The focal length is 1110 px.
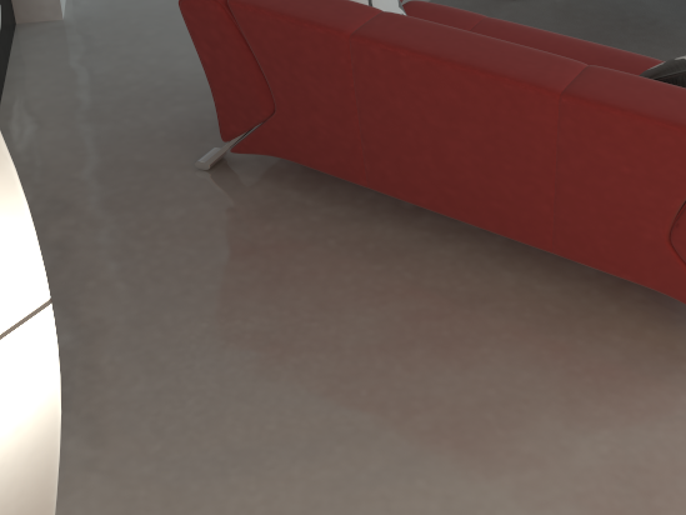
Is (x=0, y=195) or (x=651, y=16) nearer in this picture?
(x=0, y=195)

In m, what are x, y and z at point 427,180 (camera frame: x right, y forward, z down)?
(0.24, 3.19, -0.22)

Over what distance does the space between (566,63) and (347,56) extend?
58cm

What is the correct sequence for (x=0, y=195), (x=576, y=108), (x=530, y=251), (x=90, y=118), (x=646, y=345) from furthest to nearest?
(x=90, y=118) → (x=530, y=251) → (x=646, y=345) → (x=576, y=108) → (x=0, y=195)

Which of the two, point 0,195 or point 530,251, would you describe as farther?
point 530,251

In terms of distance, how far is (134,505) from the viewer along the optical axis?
8.72 feet

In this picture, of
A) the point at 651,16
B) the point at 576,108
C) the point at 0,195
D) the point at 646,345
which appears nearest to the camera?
the point at 0,195

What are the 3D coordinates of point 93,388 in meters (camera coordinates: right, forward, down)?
(-0.67, 2.95, 0.35)

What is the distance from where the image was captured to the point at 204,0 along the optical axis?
3151 millimetres

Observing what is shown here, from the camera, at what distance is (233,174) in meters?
3.71

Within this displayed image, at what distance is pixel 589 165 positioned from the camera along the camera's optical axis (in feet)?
9.22

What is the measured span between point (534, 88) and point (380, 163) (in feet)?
2.12

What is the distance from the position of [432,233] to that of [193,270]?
75 cm

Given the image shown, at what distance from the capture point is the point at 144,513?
2640 mm

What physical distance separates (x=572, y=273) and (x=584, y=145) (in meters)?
0.64

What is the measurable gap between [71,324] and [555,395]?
1.35 m

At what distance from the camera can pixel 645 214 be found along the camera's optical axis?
111 inches

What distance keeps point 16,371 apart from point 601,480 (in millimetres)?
1590

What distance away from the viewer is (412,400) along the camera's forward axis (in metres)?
2.93

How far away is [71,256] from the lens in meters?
3.37

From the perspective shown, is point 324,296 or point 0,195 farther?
point 324,296

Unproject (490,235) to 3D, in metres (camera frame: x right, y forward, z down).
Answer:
(0.45, 3.46, -0.07)

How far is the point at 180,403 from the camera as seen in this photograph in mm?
2911
